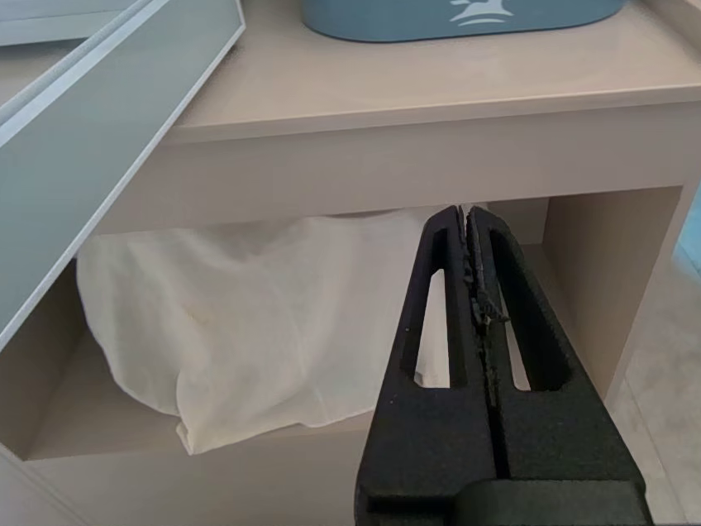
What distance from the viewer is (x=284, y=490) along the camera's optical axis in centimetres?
87.7

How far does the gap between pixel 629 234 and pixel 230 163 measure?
437mm

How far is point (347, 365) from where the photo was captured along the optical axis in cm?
72.1

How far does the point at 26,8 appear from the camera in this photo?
1.659ft

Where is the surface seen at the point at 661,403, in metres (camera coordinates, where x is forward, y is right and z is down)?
(1.102, 0.686, 0.311)

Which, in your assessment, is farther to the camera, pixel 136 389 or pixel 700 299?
pixel 700 299

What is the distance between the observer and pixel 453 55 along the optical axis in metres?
0.454

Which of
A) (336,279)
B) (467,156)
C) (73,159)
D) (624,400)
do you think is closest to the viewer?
(73,159)

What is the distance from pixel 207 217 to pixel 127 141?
15.4 centimetres

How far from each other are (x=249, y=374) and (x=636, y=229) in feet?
1.703

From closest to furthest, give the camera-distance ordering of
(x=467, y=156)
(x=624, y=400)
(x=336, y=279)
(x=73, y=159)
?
(x=73, y=159) < (x=467, y=156) < (x=336, y=279) < (x=624, y=400)

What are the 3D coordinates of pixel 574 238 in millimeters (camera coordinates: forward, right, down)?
(771, 338, -37)

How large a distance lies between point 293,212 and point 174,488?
0.583 meters

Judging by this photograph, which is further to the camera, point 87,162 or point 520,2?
point 520,2

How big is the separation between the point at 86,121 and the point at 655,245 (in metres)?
0.502

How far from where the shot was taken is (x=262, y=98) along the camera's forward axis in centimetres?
43.1

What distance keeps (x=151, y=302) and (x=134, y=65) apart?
405 mm

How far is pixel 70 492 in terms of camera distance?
0.860 m

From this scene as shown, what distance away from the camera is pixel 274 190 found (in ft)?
1.508

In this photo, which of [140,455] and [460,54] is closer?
[460,54]

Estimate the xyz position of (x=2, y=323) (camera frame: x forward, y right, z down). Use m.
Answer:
(0.247, -0.147, 0.026)

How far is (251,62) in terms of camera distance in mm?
478

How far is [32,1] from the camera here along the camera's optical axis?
0.501 m
